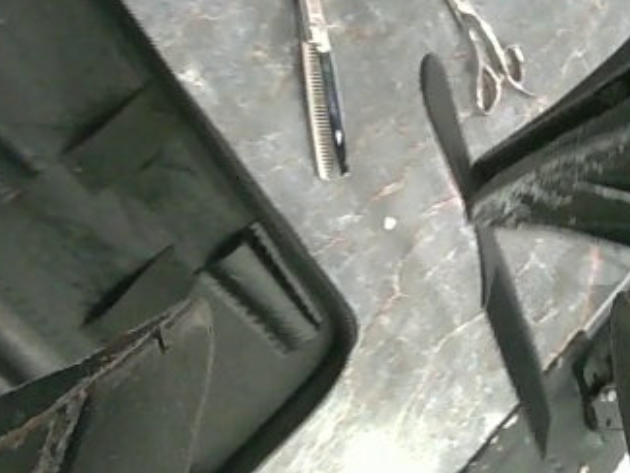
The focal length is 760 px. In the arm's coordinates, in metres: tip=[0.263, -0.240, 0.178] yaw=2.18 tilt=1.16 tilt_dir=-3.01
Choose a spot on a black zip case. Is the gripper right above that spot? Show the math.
Black zip case: pixel (61, 322)
Going straight down, the gripper lands at: (78, 297)
Offset right in the image: about -0.005 m
Offset up in the image: about -0.009 m
Image right, in the arm's axes = (cos(yaw), sin(yaw)) = (cos(2.18), sin(2.18)) = (-0.572, 0.820)
Image up, in the arm's axes = (-sin(yaw), cos(yaw)) = (-0.820, -0.572)
Move = offset right * image right + offset up * image up = -0.005 * (-0.572, 0.820) + (-0.009) * (-0.820, -0.572) = (0.010, 0.001) m
Goal = tip + move = (0.263, -0.240) + (0.010, 0.001) = (0.273, -0.239) m
Length of the move = sqrt(0.010^2 + 0.001^2) = 0.010 m
Lined up (within 0.02 m)? 0.010 < 0.02, so yes
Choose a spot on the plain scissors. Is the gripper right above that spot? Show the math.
Plain scissors: pixel (508, 59)
Going straight down, the gripper lands at: (78, 297)
Offset right in the image: about 0.263 m
Offset up in the image: about 0.139 m
Image right, in the arm's axes = (cos(yaw), sin(yaw)) = (cos(2.18), sin(2.18)) = (-0.572, 0.820)
Image up, in the arm's axes = (-sin(yaw), cos(yaw)) = (-0.820, -0.572)
Move = offset right * image right + offset up * image up = 0.263 * (-0.572, 0.820) + 0.139 * (-0.820, -0.572) = (-0.264, 0.136) m
Goal = tip + move = (0.263, -0.240) + (-0.264, 0.136) = (-0.001, -0.104) m
Length of the move = sqrt((-0.264)^2 + 0.136^2) = 0.297 m
Lined up (within 0.02 m)? 0.297 >= 0.02, so no
